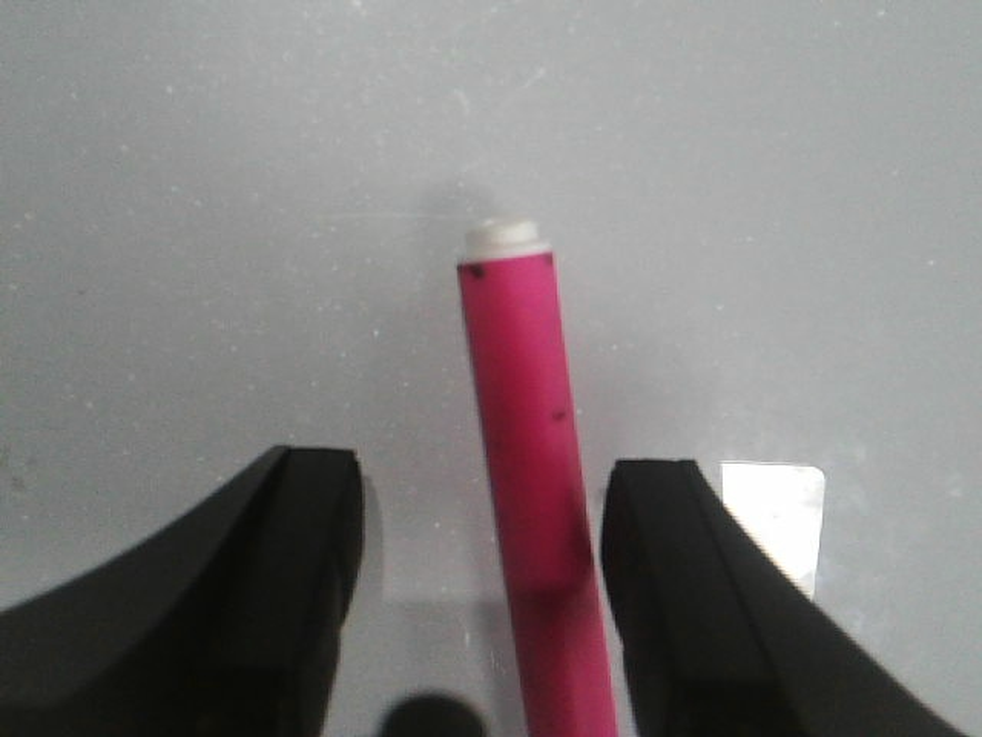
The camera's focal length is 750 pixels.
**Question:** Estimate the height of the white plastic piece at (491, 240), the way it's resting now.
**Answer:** 1.6 centimeters.

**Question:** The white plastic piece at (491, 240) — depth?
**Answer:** 11.7 centimeters.

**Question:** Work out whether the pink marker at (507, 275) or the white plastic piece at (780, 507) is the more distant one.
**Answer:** The white plastic piece.

